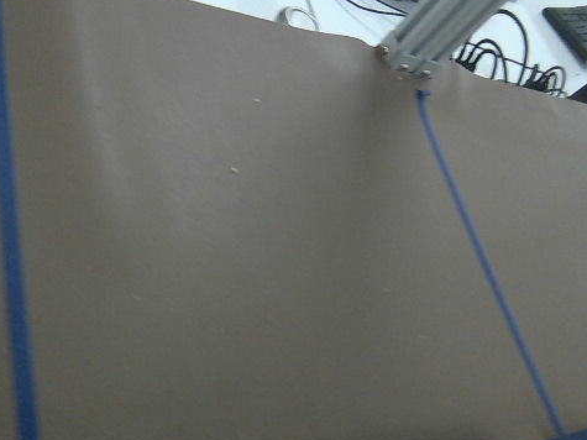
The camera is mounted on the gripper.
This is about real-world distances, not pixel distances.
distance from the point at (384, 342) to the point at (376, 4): 59.2 centimetres
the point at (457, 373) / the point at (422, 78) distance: 33.2 centimetres
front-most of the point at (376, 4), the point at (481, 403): the point at (481, 403)
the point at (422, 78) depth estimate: 64.3 centimetres
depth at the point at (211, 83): 45.5 centimetres
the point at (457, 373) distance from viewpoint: 46.4 centimetres
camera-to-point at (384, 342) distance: 43.4 centimetres
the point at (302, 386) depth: 37.4 centimetres
